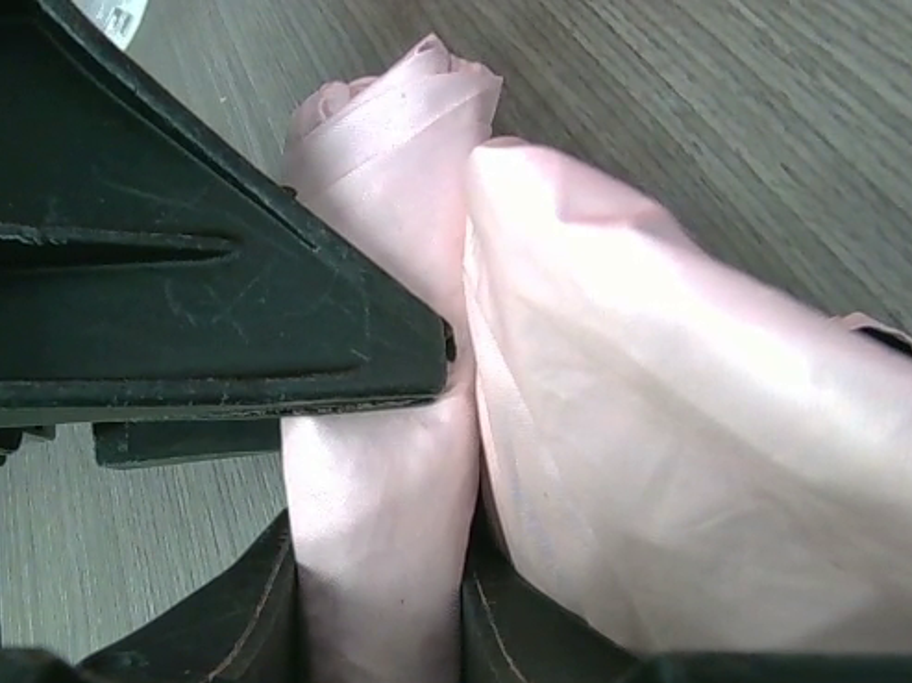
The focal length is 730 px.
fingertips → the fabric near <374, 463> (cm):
4.1
